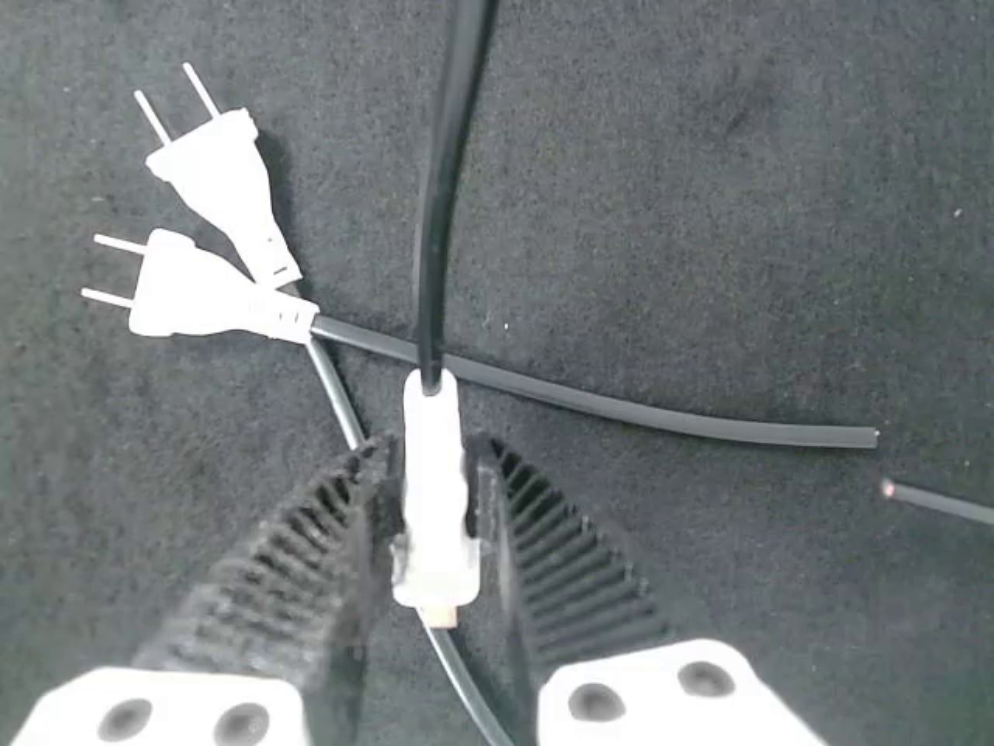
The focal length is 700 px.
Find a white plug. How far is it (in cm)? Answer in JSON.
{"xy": [437, 515], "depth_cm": 12.1}
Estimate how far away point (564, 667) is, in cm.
7.8
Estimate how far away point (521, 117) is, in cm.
16.8
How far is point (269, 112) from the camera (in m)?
0.170
